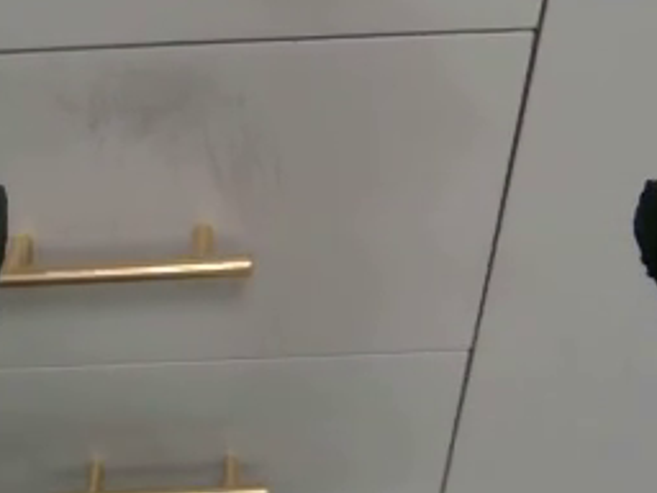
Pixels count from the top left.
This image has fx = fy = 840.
Q1. Depth-wise, which is further back, the drawers at 91,145 or pixel 286,317? Answer in JSON.
A1. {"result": "pixel 286,317"}

Q2. How far back from the lens is pixel 250,345 in centimetres? Answer in JSON.
A2. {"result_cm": 48.2}

Q3. Find the depth of pixel 221,329. Report lengths in centimetres. Answer in JSON.
A3. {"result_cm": 46.9}

Q4. What distance is pixel 511,442 from the camera at in centimetres? Answer in JSON.
A4. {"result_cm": 59.3}

Q5. what is distance of pixel 103,155 to the camera
Report lengths in centimetres. Answer in JSON.
A5. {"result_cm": 36.8}

Q6. Pixel 191,314 is how far from the camera in centimetres? Answer in JSON.
A6. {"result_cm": 45.7}

